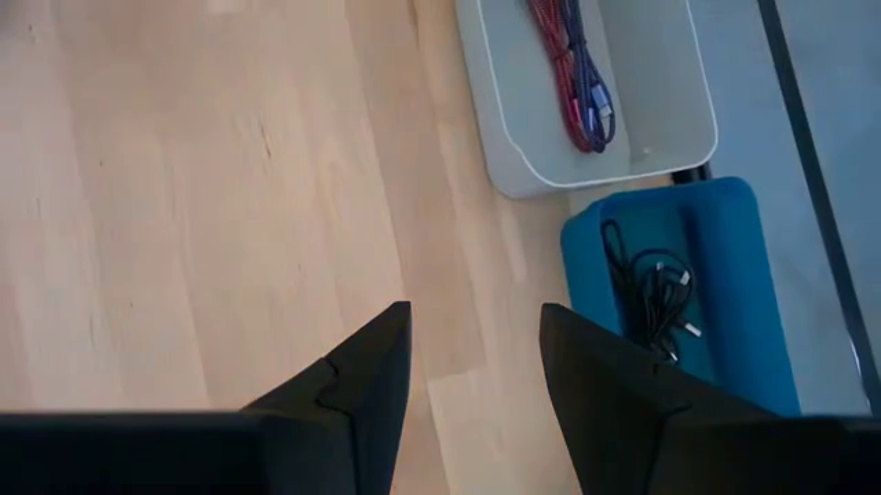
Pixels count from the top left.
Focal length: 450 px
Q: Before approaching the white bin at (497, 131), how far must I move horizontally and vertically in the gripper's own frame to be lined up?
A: It's 2.9 cm right and 2.2 cm up.
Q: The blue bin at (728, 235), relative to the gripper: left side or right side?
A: Going by the photo, right.
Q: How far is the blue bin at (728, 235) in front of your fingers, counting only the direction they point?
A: Roughly 21.8 cm ahead of the tips.
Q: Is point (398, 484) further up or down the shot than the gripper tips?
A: In the shot, point (398, 484) appears further down.
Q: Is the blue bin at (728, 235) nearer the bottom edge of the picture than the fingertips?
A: No.
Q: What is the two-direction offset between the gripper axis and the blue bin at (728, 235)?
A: The gripper should go 20.7 cm right and 5.4 cm down.
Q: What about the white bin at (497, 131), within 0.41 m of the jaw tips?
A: yes
